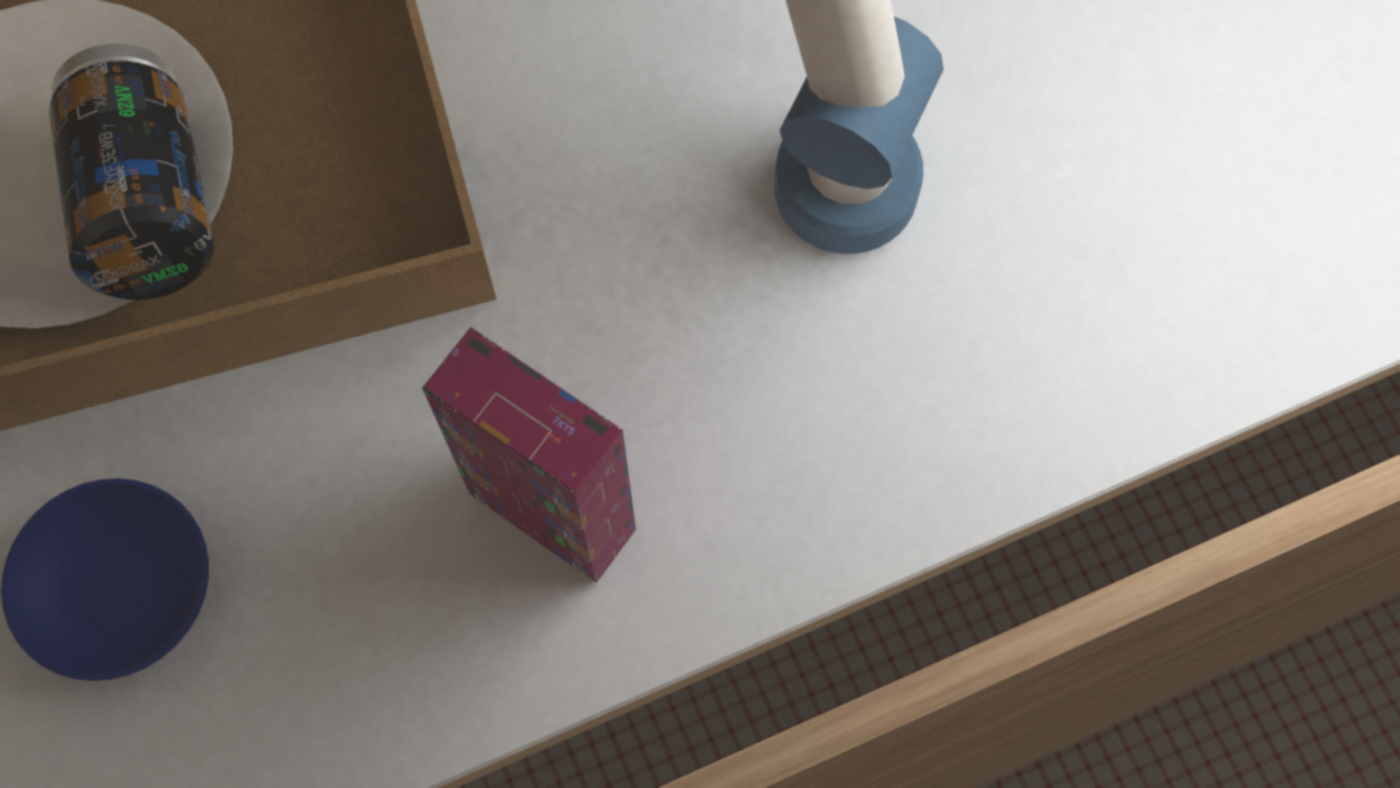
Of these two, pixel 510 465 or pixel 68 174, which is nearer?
pixel 510 465

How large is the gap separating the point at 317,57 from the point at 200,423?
0.811 feet

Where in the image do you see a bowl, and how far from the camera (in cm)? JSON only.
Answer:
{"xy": [105, 579], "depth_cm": 102.1}

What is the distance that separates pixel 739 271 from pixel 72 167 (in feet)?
1.272

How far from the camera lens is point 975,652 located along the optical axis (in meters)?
0.854

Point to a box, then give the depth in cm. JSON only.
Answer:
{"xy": [534, 453], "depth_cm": 85.0}

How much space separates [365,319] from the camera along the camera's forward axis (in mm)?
1054

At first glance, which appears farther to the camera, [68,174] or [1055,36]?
[1055,36]

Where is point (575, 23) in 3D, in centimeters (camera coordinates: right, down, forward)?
(-7.9, -23.6, 114.2)

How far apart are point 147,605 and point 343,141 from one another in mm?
306

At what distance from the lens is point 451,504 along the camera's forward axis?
104.0 cm

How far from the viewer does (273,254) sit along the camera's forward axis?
1.087 m

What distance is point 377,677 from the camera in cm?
100.7

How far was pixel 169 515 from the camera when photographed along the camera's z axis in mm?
1019

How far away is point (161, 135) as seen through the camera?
40.08 inches

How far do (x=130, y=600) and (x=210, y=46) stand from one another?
35.6 centimetres

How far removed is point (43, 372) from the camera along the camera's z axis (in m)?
0.997

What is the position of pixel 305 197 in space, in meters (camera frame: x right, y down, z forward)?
(-0.242, -0.120, 1.100)

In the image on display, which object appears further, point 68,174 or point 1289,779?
point 1289,779
